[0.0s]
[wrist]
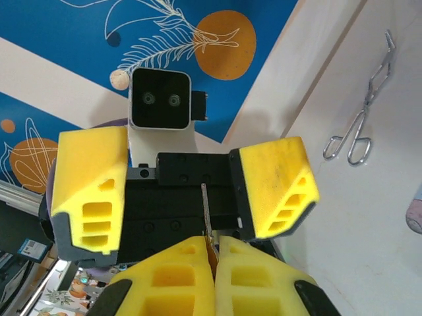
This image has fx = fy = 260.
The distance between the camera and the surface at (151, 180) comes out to 16.9 cm.
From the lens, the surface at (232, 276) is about 6.8 cm away.
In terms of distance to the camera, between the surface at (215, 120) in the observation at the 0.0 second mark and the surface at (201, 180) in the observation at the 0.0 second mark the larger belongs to the surface at (215, 120) in the observation at the 0.0 second mark.
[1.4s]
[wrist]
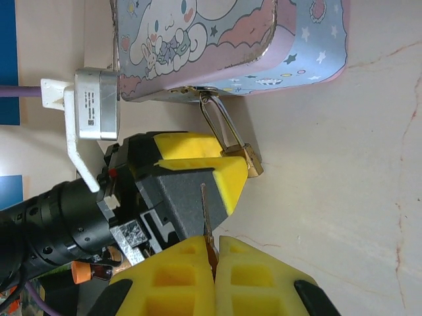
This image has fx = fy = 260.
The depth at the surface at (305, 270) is 18.1 cm.
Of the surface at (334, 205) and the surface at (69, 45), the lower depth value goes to the surface at (334, 205).
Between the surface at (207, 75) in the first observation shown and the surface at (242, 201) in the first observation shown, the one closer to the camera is the surface at (242, 201) in the first observation shown.
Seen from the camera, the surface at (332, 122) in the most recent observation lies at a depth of 16.1 cm.
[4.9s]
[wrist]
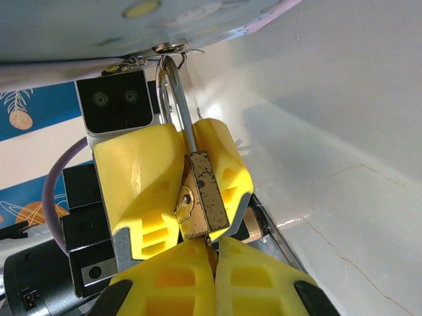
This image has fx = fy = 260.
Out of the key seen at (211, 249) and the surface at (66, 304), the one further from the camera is the surface at (66, 304).
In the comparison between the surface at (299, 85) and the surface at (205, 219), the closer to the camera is the surface at (205, 219).
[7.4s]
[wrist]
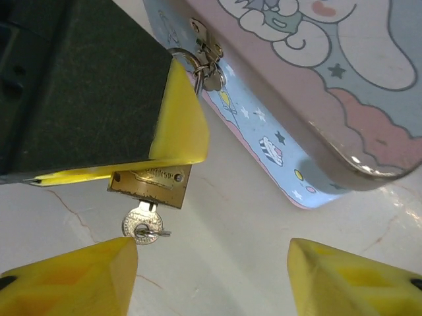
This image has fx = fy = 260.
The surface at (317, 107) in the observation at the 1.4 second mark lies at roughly 16.8 cm from the camera.
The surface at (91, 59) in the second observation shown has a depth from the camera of 57.5 cm.
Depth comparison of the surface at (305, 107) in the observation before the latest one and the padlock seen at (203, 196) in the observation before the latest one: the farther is the surface at (305, 107) in the observation before the latest one.
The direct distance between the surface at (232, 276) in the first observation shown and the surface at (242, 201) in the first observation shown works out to 9.7 cm.
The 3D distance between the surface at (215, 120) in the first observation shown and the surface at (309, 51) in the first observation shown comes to 29.8 cm.
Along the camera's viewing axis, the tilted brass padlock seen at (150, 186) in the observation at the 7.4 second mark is 9.9 cm out.
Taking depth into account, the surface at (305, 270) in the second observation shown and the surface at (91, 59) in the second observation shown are 59.6 cm apart.
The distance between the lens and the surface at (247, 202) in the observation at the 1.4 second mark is 22.2 cm.
